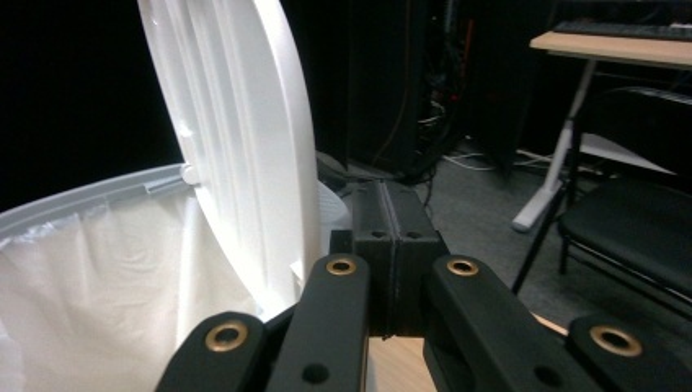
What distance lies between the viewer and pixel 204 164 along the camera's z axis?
0.685ft

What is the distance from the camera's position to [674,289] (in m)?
0.70

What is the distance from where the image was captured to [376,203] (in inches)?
3.77

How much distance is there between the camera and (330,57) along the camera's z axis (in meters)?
1.42

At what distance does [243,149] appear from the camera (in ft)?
0.41

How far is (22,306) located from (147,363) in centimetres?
10.7

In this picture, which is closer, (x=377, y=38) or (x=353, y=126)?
(x=377, y=38)

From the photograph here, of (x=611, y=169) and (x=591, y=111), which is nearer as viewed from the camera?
(x=591, y=111)

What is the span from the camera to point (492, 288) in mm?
65

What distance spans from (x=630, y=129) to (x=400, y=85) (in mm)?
911

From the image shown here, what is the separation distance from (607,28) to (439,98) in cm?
81.7

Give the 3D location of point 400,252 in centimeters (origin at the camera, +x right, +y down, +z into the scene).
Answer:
(1.2, 1.2, 7.8)

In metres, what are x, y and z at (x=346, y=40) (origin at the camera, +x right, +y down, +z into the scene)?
(0.006, -0.591, 1.347)

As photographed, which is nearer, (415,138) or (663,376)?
(663,376)

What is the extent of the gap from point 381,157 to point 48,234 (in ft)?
5.07

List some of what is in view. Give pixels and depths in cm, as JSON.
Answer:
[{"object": "lid", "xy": [245, 139], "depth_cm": 12.0}]

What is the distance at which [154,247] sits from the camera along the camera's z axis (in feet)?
0.82

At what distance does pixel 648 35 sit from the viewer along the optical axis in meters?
1.08
